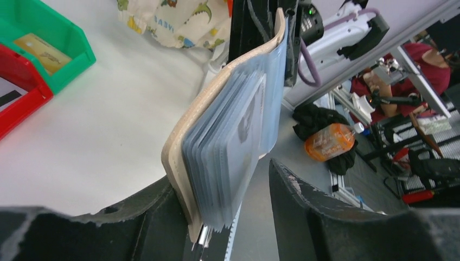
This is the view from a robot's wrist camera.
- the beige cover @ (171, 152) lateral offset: 2.0cm left
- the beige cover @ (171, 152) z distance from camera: 8.4cm
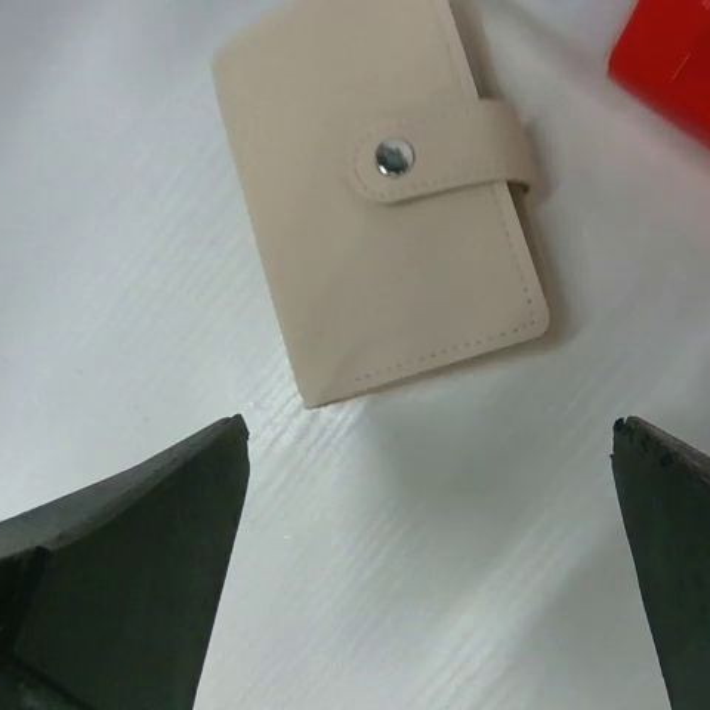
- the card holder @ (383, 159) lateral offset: 1.2cm left
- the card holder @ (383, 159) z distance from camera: 17.0cm
